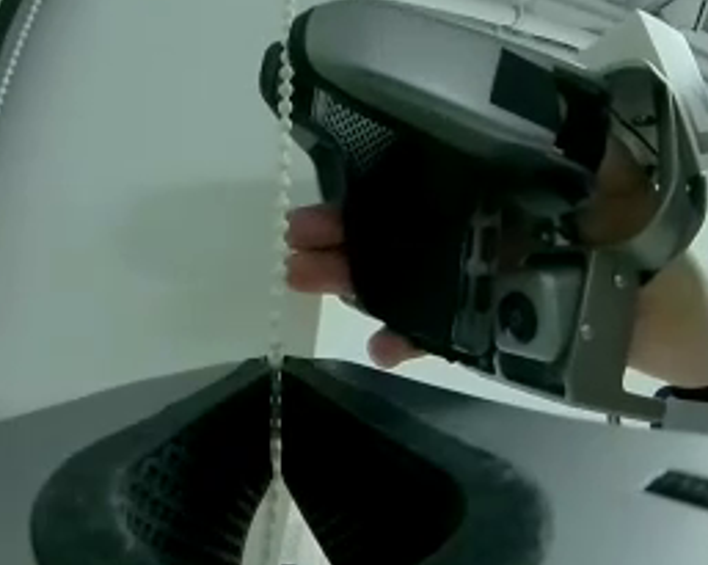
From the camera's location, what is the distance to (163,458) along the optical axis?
3.00 inches

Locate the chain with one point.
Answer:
(293, 6)

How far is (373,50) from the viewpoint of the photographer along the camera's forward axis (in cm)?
9.2

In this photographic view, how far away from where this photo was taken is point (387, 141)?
5.00 inches

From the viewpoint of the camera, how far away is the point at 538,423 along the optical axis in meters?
0.083

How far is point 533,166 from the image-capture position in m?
0.109

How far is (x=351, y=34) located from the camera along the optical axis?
0.297ft

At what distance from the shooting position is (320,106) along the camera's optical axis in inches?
4.55

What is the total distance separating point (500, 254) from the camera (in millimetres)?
142

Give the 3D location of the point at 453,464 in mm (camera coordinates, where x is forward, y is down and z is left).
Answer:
(74, 32, -17)
